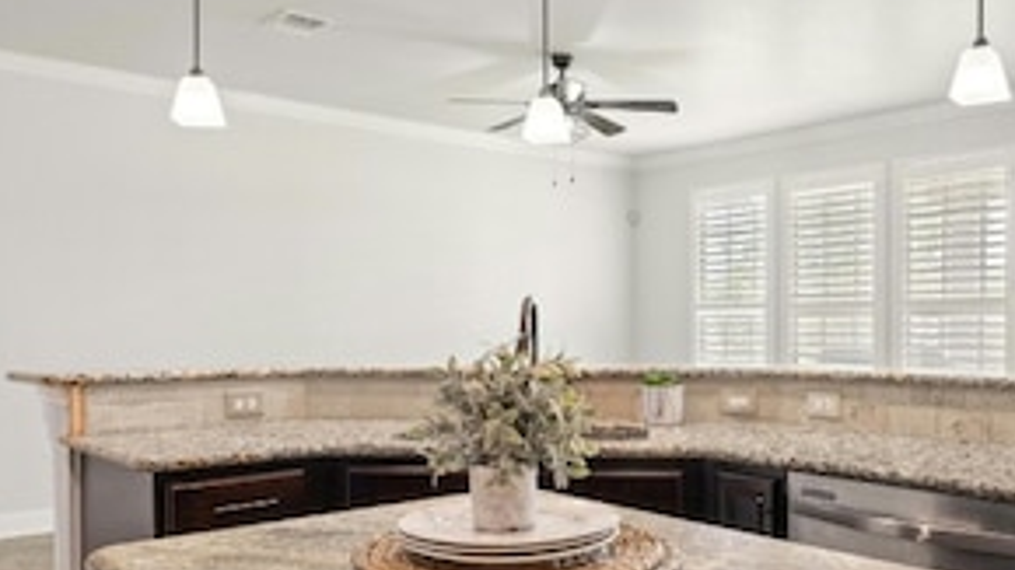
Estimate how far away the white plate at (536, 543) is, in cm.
139.8
